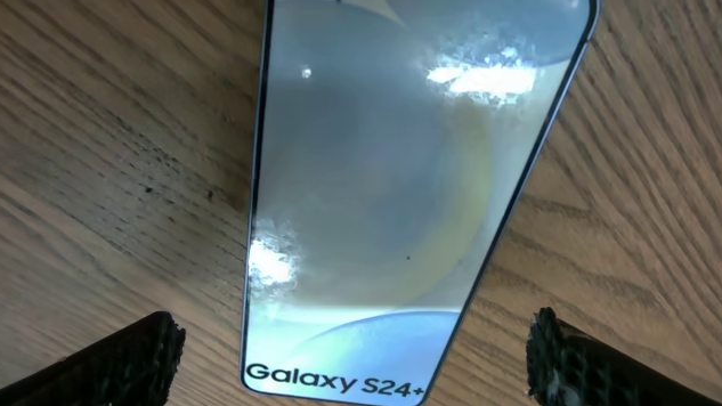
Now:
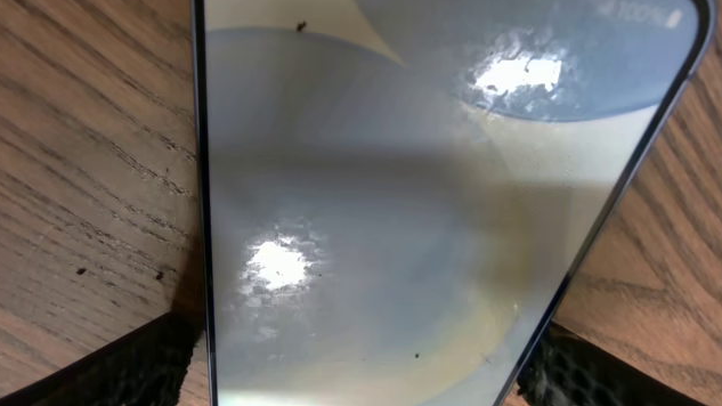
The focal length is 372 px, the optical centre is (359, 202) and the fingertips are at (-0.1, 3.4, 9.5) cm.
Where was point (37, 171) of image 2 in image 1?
[127, 106]
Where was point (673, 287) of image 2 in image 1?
[595, 209]
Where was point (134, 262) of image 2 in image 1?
[191, 183]
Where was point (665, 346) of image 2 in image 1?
[593, 259]
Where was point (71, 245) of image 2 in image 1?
[143, 168]
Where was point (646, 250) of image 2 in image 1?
[574, 177]
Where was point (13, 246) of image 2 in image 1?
[97, 168]
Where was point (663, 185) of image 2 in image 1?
[582, 125]
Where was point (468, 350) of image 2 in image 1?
[446, 254]
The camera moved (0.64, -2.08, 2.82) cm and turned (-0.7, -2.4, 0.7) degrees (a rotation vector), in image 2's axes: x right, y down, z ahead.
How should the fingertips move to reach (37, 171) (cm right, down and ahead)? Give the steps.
In image 1: (127, 106)
Lens distortion: small
Without the rotation = (127, 106) rotated by (0.7, 2.4, -0.7) degrees = (146, 106)
Disparity in x = 146 - 37 = 109 px
Pixels from centre = 146 - 359 = -213 px
Depth = (focal length × move right - pixels from centre × move ahead) / disparity = (372 × 0.64 - (-213) × 2.82) / 109 = (238.08 - (-600.66)) / 109 = 838.74 / 109 = 7.7 cm
Right of the camera = (x - centre x) × depth / focal length = (37 - 359) × 7.7 / 372 = -6.7 cm
Down from the camera = (y - centre y) × depth / focal length = (171 - 202) × 7.7 / 372 = -0.6 cm
Offset = (right, down, depth) - fingertips = (-6.7, -0.6, 7.7) - (-0.1, 3.4, 9.5) = (-6.6, -4.0, -1.8) cm
Between the fingers? no
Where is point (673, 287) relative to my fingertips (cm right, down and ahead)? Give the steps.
In image 1: (595, 209)
Lens distortion: small
Without the rotation = (595, 209) rotated by (0.7, 2.4, -0.7) degrees = (617, 202)
Disparity in y = 202 - 287 = -85 px
Pixels from centre = 202 - 202 = 0 px
Depth = (focal length × move down - pixels from centre × move ahead) / disparity = (372 × (-2.08) - 0 × 2.82) / (-85) = (-773.76 - 0) / (-85) = -773.76 / (-85) = 9.1 cm
Right of the camera = (x - centre x) × depth / focal length = (673 - 359) × 9.1 / 372 = 7.7 cm
Down from the camera = (y - centre y) × depth / focal length = (287 - 202) × 9.1 / 372 = 2.1 cm
Offset = (right, down, depth) - fingertips = (7.7, 2.1, 9.1) - (-0.1, 3.4, 9.5) = (7.8, -1.3, -0.4) cm
Between the fingers? no
